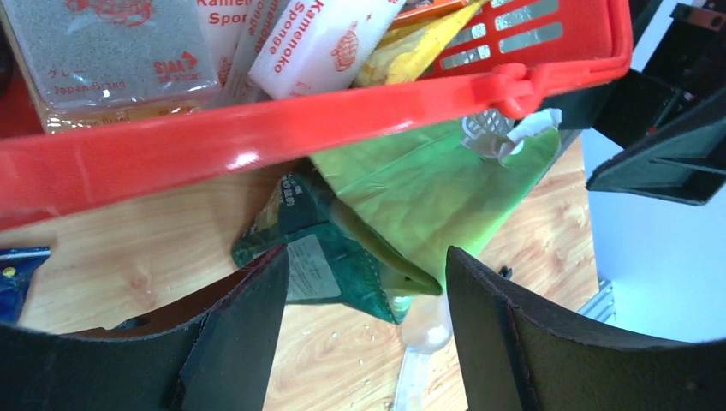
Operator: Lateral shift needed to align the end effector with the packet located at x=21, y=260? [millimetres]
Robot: Best guess: 199 millimetres left.
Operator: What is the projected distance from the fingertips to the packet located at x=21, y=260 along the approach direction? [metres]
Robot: The packet located at x=21, y=260: 0.028 metres.
